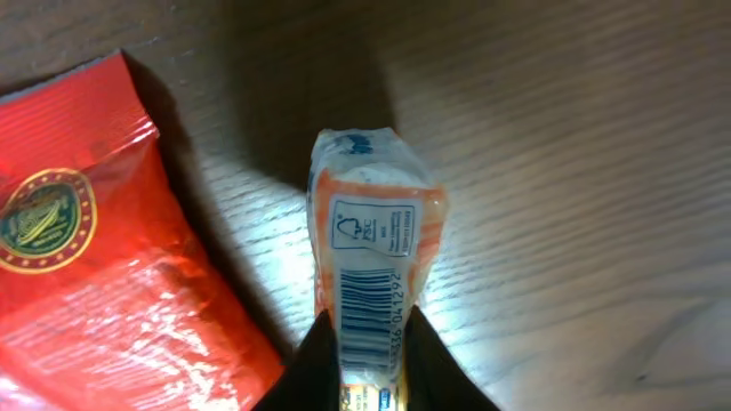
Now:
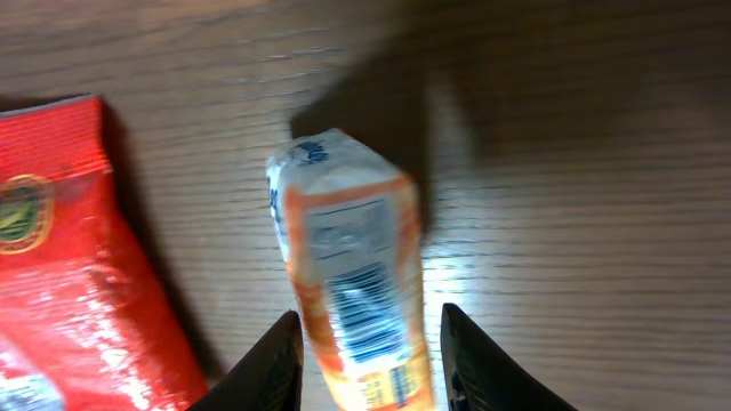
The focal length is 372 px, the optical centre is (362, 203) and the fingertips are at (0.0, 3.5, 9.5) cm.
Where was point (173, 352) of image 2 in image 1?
[265, 361]
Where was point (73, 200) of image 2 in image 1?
[120, 181]
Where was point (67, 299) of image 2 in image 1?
[137, 314]
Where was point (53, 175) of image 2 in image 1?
[83, 161]
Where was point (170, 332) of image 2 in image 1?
[255, 335]
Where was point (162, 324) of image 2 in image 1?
[246, 325]
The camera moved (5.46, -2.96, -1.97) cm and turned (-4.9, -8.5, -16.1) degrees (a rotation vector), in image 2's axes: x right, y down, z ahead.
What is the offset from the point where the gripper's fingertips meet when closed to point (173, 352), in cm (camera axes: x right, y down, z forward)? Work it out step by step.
Match in image 1: (265, 361)
Lens distortion: small
With the camera's turn undone = (265, 361) rotated by (4.9, 8.5, 16.1) degrees = (291, 297)
Parallax in x = 291 - 173 = 118 px
Pixels from centre = 291 - 362 = -71 px
Depth = (focal length × move right - pixels from centre × move ahead) / parallax = (372 × 5.46 - (-71) × (-1.97)) / 118 = (2031.12 - 139.87) / 118 = 1891.25 / 118 = 16.0 cm
Right of the camera = (x - centre x) × depth / focal length = (173 - 362) × 16.0 / 372 = -8.1 cm
Down from the camera = (y - centre y) × depth / focal length = (352 - 203) × 16.0 / 372 = 6.4 cm
From the fingertips = (right, down, depth) - fingertips = (-8.1, 6.4, 16.0) - (0.0, 3.5, 9.5) = (-8.1, 2.9, 6.5) cm
Is that point where the fingertips would close? no
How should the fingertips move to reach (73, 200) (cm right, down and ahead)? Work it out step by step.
Match in image 1: (120, 181)
Lens distortion: small
With the camera's turn undone = (120, 181) rotated by (4.9, 8.5, 16.1) degrees = (207, 97)
Parallax in x = 207 - 73 = 134 px
Pixels from centre = 207 - 362 = -155 px
Depth = (focal length × move right - pixels from centre × move ahead) / parallax = (372 × 5.46 - (-155) × (-1.97)) / 134 = (2031.12 - 305.35) / 134 = 1725.77 / 134 = 12.9 cm
Right of the camera ≈ -10.2 cm
Down from the camera ≈ -0.1 cm
From the fingertips = (right, down, depth) - fingertips = (-10.2, -0.1, 12.9) - (0.0, 3.5, 9.5) = (-10.2, -3.6, 3.4) cm
Is that point where the fingertips would close? no
